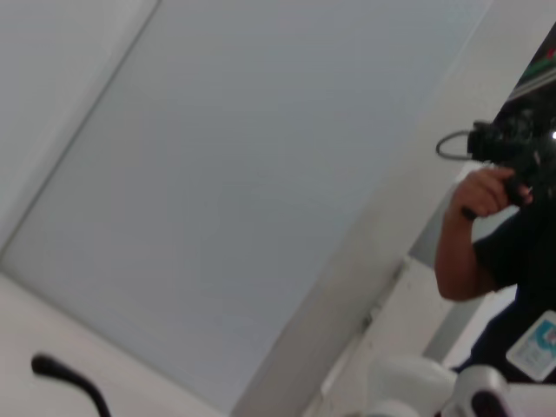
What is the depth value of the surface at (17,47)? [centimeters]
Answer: 48.4 cm.
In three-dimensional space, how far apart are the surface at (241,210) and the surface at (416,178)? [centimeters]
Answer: 86.1 cm.
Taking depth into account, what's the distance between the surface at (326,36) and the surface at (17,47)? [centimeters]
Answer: 34.8 cm.
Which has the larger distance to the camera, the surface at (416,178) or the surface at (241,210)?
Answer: The surface at (416,178).
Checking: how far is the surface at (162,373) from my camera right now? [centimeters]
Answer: 67.6 cm.
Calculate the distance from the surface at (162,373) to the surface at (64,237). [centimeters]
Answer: 21.0 cm.
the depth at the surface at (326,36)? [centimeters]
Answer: 65.4 cm.
